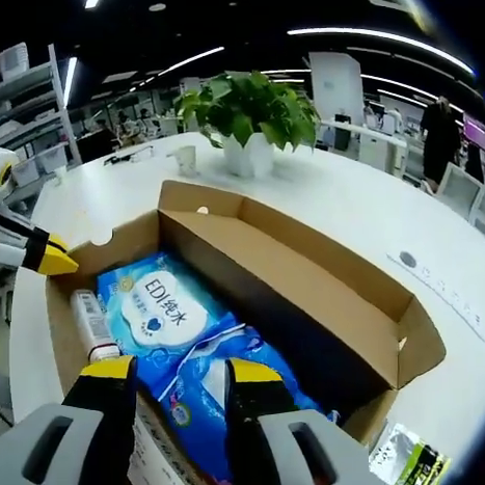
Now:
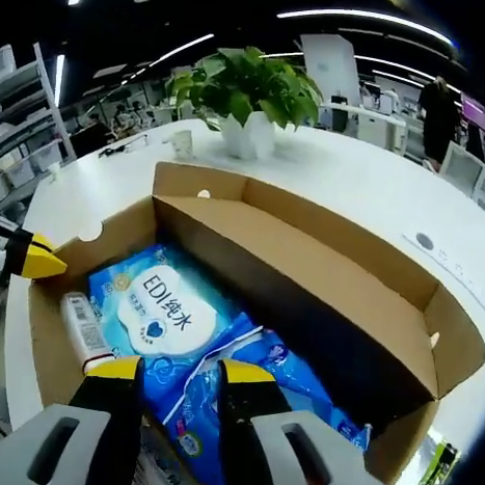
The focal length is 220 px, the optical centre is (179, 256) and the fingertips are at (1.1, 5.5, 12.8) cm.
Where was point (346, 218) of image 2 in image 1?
[333, 239]
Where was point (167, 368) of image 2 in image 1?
[163, 356]
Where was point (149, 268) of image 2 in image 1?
[150, 273]
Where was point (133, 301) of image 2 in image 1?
[136, 300]
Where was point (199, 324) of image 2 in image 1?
[192, 321]
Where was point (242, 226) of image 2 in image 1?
[236, 242]
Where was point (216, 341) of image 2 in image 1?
[204, 334]
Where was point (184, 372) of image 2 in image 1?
[177, 359]
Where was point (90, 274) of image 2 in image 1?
[99, 275]
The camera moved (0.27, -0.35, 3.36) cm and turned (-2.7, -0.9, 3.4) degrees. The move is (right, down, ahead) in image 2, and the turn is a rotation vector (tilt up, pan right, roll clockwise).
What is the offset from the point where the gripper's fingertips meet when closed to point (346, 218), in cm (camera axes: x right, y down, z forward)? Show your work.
In image 1: (333, 239)
Lens distortion: too large to triangulate
Depth by eye ≈ 18.9 cm
Right of the camera ≈ 18.4 cm
Down from the camera ≈ -4.2 cm
Offset = (right, down, depth) - fingertips = (18.4, -4.2, 18.9) - (1.1, 5.5, 12.8) = (17.3, -9.7, 6.1) cm
Between the fingers? no
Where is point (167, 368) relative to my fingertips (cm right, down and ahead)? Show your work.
In image 1: (163, 356)
Lens distortion: significant, but it mostly cancels in the depth
Corrected for the turn = (163, 356) rotated by (2.7, 0.9, -3.4) degrees = (172, 344)
Parallax in y = 344 - 368 = -24 px
Pixels from centre = 344 - 256 = 88 px
Depth = (focal length * move down - pixels from centre * move ahead) / parallax = (220 * (-0.35) - 88 * 3.36) / (-24) = (-77 - 295.68) / (-24) = -372.68 / (-24) = 15.5 cm
Right of the camera ≈ -0.9 cm
Down from the camera ≈ 8.6 cm
Offset = (right, down, depth) - fingertips = (-0.9, 8.6, 15.5) - (1.1, 5.5, 12.8) = (-2.0, 3.1, 2.7) cm
Between the fingers? no
